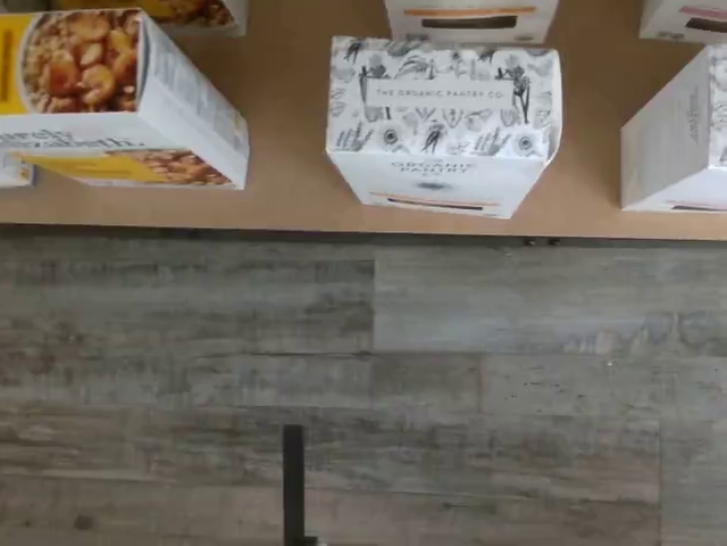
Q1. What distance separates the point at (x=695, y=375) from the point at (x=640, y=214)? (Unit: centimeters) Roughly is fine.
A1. 16 centimeters

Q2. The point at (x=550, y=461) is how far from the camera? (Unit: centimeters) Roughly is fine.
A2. 60 centimeters

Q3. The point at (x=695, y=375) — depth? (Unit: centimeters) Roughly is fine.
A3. 59 centimeters

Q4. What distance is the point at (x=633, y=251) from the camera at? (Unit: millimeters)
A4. 599 millimeters

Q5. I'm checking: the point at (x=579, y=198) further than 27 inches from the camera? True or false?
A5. false

